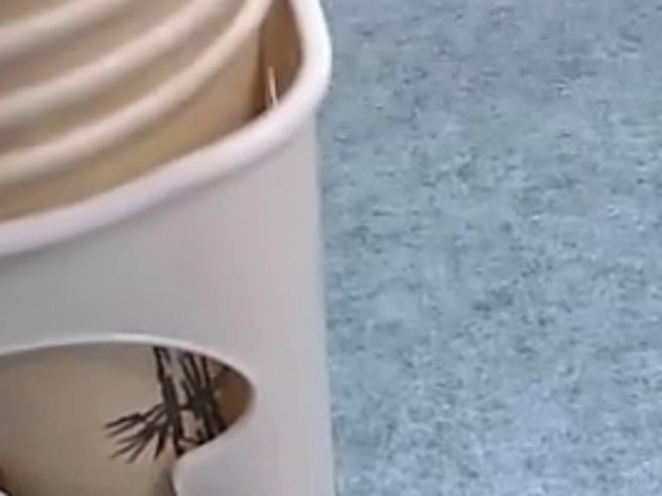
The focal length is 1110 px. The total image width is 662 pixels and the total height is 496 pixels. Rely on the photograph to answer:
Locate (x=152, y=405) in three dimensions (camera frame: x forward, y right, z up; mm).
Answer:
(144, -23, -20)

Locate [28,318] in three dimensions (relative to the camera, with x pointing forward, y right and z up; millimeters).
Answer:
(118, -32, -7)

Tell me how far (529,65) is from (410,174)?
0.252 feet

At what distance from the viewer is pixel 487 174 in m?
0.37

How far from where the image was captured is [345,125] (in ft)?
1.30

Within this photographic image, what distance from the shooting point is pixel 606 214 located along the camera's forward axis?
35.1 centimetres

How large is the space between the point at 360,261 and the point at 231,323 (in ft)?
0.70

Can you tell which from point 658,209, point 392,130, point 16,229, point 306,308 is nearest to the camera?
point 16,229

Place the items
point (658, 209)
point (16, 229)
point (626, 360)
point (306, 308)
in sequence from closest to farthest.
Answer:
point (16, 229) < point (306, 308) < point (626, 360) < point (658, 209)

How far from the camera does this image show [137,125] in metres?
0.11

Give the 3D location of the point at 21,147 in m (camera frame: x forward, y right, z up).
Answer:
(0.107, -0.029, 0.009)

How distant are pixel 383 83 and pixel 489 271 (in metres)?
0.11

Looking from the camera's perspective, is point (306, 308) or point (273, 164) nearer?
point (273, 164)

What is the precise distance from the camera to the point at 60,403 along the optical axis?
140 mm

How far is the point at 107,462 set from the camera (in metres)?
0.15

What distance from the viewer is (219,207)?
0.12m

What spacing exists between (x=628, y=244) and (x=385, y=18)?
6.13 inches

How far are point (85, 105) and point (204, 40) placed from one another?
0.01 metres

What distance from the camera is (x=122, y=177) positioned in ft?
0.37

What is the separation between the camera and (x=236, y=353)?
133mm

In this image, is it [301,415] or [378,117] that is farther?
[378,117]

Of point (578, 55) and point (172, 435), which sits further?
point (578, 55)

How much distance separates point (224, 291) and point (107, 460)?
3.9cm
